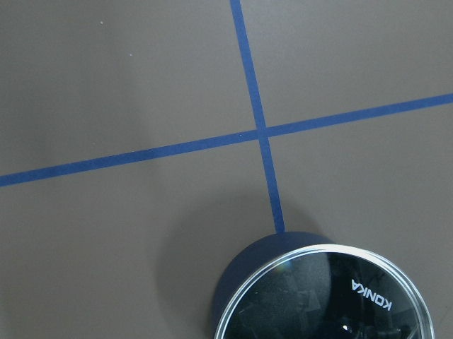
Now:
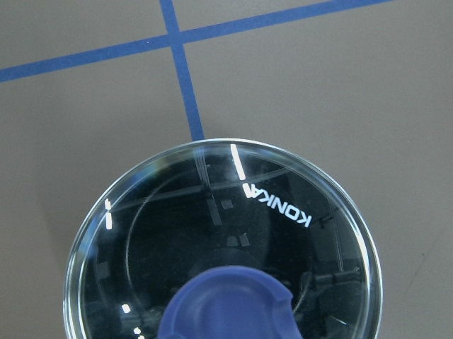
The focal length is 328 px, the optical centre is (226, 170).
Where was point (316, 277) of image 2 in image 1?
[377, 335]
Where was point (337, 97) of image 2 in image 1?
[387, 182]
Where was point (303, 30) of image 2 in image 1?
[363, 128]
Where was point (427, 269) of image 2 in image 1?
[449, 319]
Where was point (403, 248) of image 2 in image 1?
[432, 303]
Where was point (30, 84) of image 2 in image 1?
[144, 167]
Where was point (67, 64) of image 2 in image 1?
[175, 152]
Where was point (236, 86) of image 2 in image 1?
[309, 172]
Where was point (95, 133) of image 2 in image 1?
[196, 208]
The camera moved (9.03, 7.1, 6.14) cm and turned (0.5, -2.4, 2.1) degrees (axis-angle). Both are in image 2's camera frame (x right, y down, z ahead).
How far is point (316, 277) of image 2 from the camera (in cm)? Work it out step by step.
In image 1: (377, 335)
Lens distortion: small
Corrected for the turn = (377, 335) rotated by (-0.5, 2.4, -2.1) degrees = (401, 336)
Shift in x = 401 − 316 = 85 px
Pixels from centre = 401 − 226 = 175 px
Depth = (focal length × move right − pixels from centre × move ahead) ÷ shift = (328 × 9.03 − 175 × 6.14) ÷ 85 = (2961.84 − 1074.5) ÷ 85 = 1887.34 ÷ 85 = 22.2 cm
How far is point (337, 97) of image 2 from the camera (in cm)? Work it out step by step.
In image 1: (387, 182)
Lens distortion: small
Corrected for the turn = (387, 182) rotated by (-0.5, 2.4, -2.1) degrees = (405, 179)
Shift in y = 179 − 97 = 82 px
Pixels from centre = 179 − 170 = 9 px
Depth = (focal length × move down − pixels from centre × move ahead) ÷ shift = (328 × 7.1 − 9 × 6.14) ÷ 82 = (2328.8 − 55.26) ÷ 82 = 2273.54 ÷ 82 = 27.7 cm
